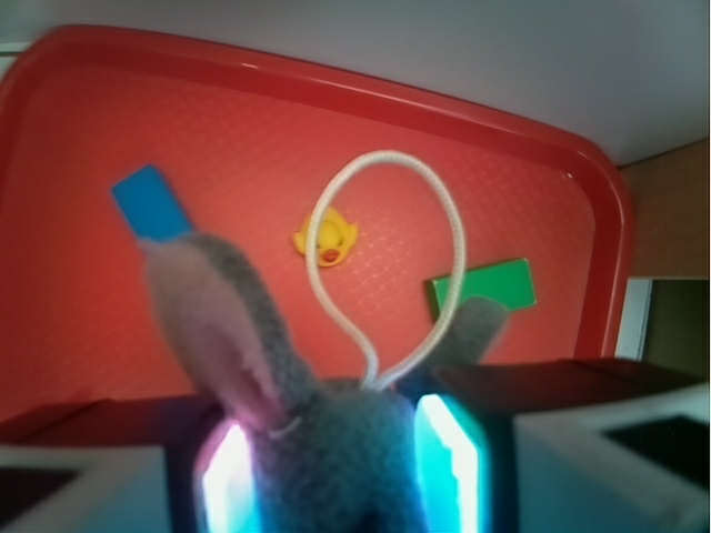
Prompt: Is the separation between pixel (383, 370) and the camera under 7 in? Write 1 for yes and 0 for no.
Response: 0

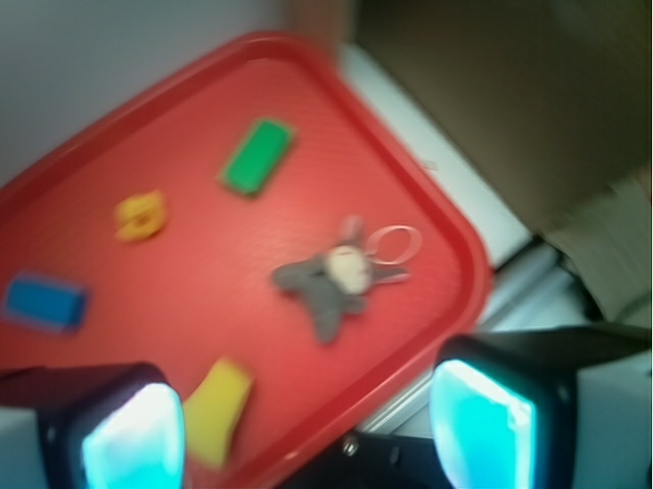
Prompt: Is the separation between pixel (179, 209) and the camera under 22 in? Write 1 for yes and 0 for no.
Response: 1

